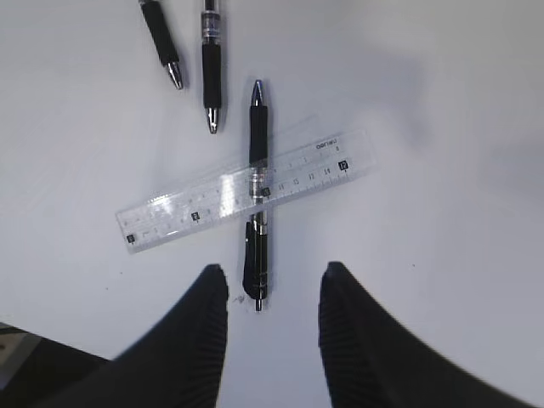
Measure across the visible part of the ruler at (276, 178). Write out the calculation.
Actual span ≈ 17.3 cm
Edge pixels: (122, 230), (370, 148)
Span in pixels = √((370 - 122)² + (230 - 148)²) = 261 px
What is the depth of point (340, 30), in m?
0.254
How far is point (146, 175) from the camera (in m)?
0.279
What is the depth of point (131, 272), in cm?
28.9
